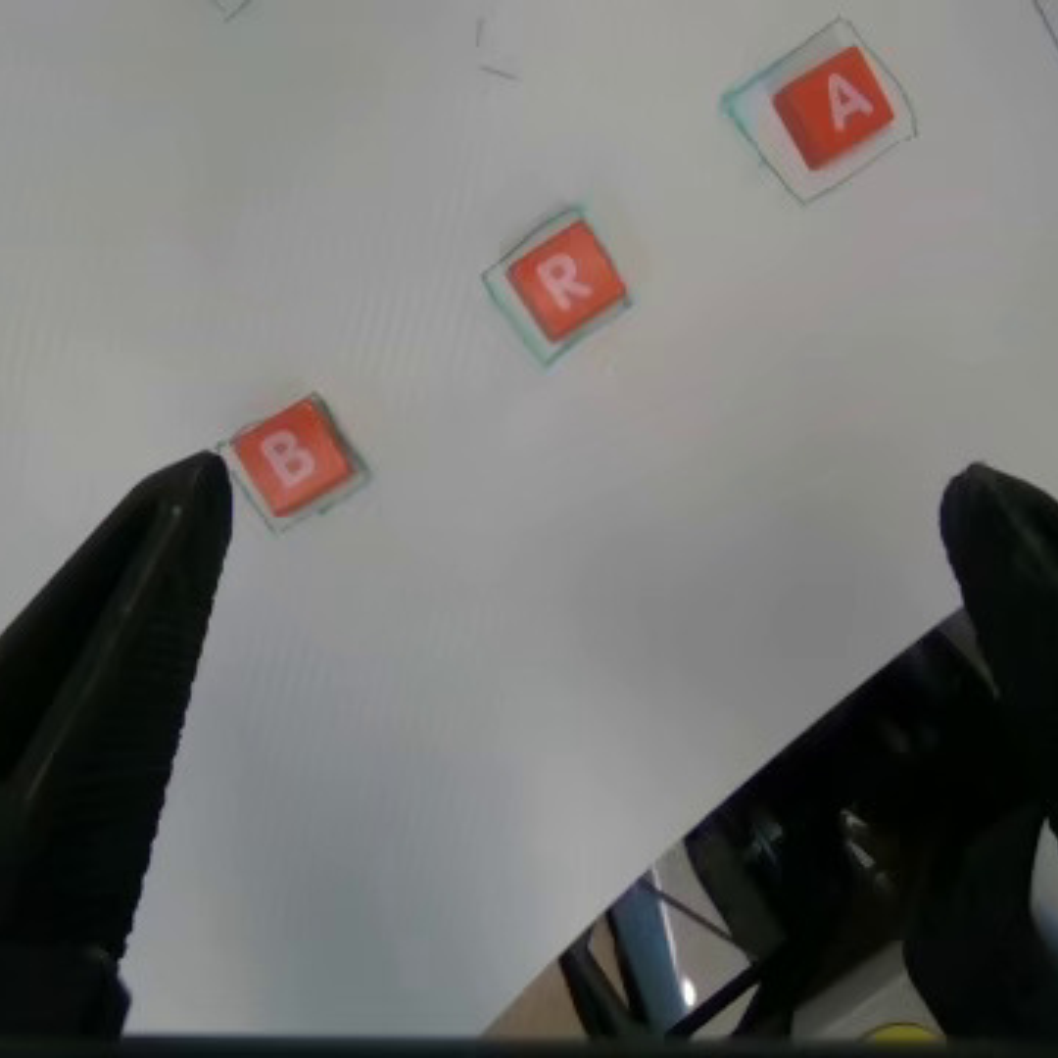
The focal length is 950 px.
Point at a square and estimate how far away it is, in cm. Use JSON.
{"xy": [812, 157], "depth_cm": 33.4}
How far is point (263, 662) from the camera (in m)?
0.330
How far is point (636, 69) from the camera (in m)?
0.332
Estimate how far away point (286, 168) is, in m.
0.320
